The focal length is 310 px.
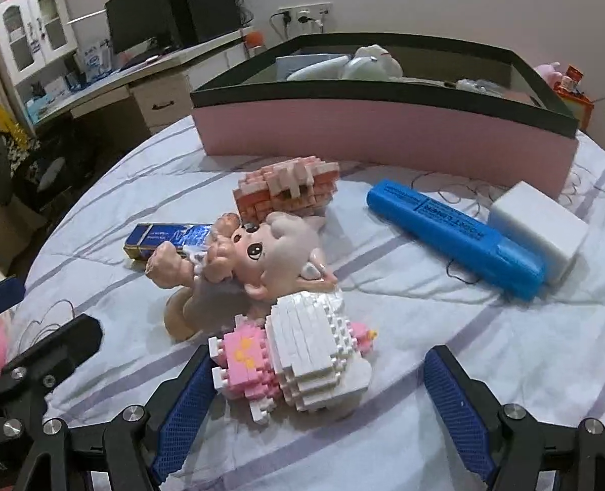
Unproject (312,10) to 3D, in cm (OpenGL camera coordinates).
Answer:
(2.4, 99.2, -103.4)

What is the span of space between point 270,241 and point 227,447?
0.261 feet

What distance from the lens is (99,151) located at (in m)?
1.662

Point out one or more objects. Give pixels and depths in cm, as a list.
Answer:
- pink box [378,135]: 18.5 cm
- brick cake [287,187]: 13.4 cm
- white block [537,223]: 11.6 cm
- blue marker [454,235]: 13.1 cm
- doll [251,266]: 11.7 cm
- bed [554,352]: 9.1 cm

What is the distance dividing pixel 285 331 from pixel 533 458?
84 millimetres

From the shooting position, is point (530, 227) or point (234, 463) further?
point (530, 227)

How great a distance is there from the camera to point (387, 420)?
0.092 meters

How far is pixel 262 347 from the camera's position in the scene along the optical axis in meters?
0.101

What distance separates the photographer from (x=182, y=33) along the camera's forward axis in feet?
3.103

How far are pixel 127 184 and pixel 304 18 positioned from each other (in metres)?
1.231

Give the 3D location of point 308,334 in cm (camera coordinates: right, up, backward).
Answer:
(0.2, -2.8, -9.8)

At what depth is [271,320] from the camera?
0.339 ft

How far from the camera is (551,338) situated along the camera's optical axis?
96mm

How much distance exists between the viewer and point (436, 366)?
9.3 centimetres

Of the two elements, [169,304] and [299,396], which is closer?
[299,396]

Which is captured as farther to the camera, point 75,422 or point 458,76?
point 458,76

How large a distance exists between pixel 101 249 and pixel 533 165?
0.951 feet

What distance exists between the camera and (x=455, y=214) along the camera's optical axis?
14.0 centimetres
